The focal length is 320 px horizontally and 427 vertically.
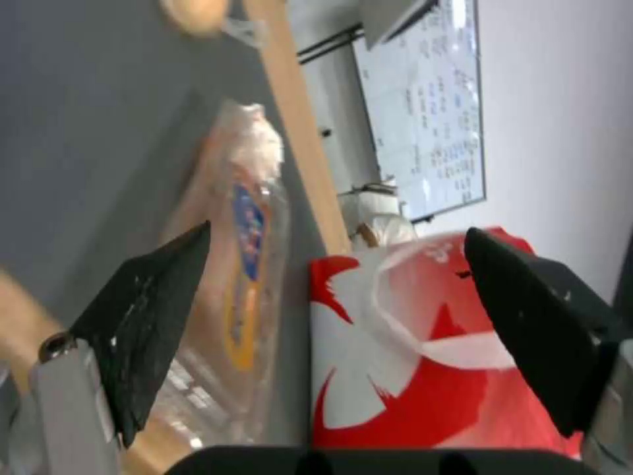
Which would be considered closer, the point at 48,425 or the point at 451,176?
the point at 48,425

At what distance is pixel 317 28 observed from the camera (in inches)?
108.86

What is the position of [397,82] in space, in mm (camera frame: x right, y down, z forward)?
(729, -1040, 2828)

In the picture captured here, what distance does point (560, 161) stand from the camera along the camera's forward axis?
9.584ft

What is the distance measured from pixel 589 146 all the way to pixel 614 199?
0.586m

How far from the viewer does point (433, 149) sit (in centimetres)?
303.3

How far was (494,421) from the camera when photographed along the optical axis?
0.295m

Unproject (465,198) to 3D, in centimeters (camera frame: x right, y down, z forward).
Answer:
(150.3, -29.8, 318.9)

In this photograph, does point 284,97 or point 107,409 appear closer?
point 107,409

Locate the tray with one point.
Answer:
(244, 278)

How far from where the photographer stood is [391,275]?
0.396m

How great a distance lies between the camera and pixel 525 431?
288 millimetres

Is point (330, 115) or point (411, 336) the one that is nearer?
point (411, 336)

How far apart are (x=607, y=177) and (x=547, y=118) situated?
826mm

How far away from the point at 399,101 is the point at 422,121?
258mm

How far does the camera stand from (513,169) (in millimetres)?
2989

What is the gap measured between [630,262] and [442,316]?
4346mm

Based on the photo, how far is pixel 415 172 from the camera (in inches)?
127.32
